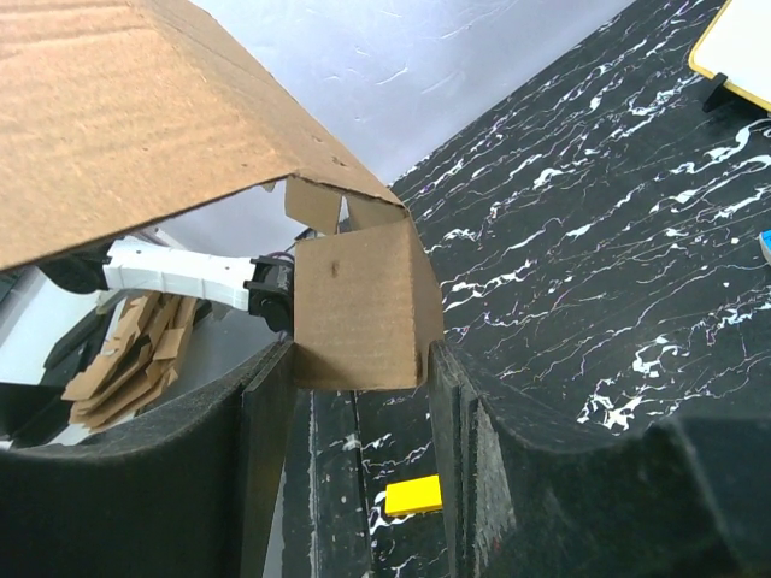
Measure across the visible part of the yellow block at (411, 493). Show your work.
Physical size ≈ 3.0 cm
Edges: (410, 481), (414, 513)
Size in the image = sqrt((414 - 410)^2 + (513 - 481)^2) = 32 px
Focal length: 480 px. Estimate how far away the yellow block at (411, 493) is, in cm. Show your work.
Distance from the camera = focal length * physical size / size in the image = 480 * 3.0 / 32 = 45.0 cm
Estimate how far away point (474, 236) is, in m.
0.664
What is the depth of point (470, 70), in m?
0.821
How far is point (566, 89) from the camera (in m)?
0.729
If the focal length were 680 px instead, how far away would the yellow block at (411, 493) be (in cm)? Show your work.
Distance from the camera = focal length * physical size / size in the image = 680 * 3.0 / 32 = 63.8 cm
